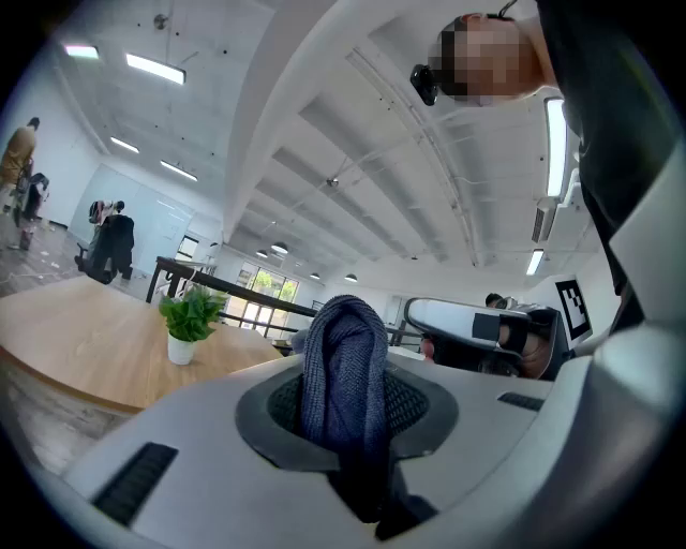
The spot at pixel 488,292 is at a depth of 342 centimeters.
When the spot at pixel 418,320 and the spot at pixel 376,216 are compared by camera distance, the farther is the spot at pixel 376,216.
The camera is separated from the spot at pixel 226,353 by 60 centimeters.
